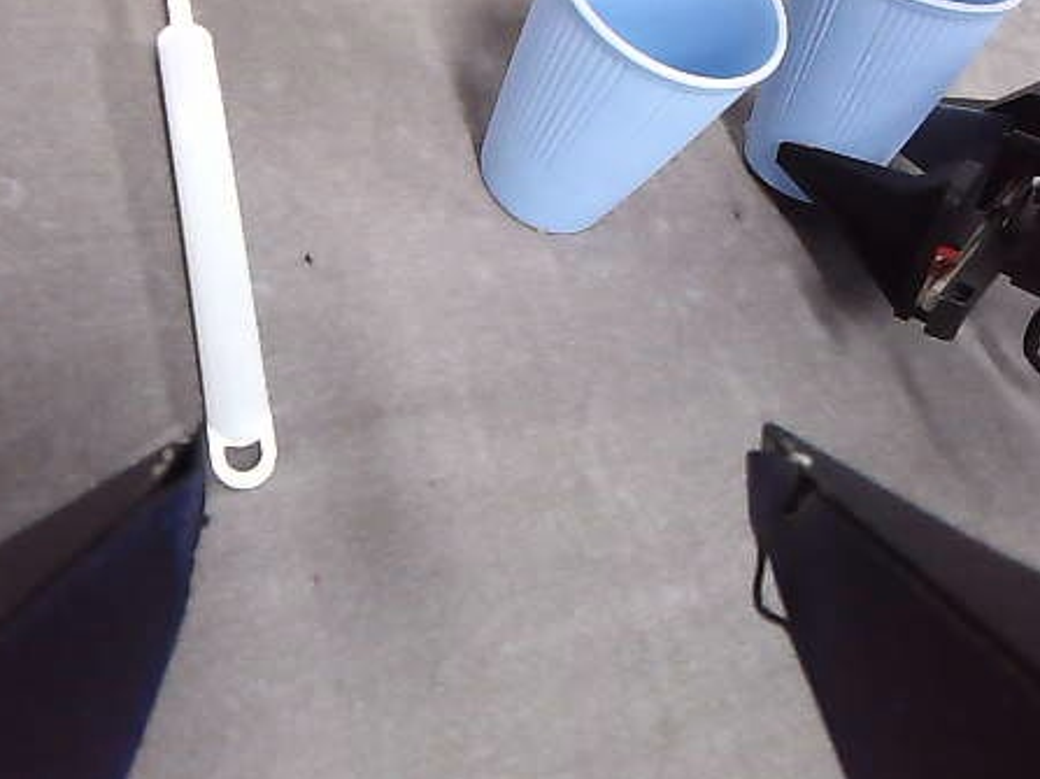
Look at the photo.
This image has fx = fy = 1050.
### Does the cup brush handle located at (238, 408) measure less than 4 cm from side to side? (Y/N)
Y

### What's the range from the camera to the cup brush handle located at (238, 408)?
31.3 cm

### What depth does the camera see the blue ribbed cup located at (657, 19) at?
39.3 cm

